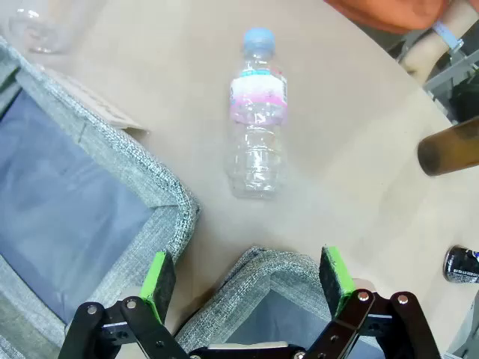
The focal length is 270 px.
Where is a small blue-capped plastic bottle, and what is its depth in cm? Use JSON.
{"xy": [258, 112], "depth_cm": 22.7}
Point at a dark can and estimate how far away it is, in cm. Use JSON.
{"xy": [460, 263], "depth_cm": 27.1}
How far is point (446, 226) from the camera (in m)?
0.300
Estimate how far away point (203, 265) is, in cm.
25.1
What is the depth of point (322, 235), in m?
0.271
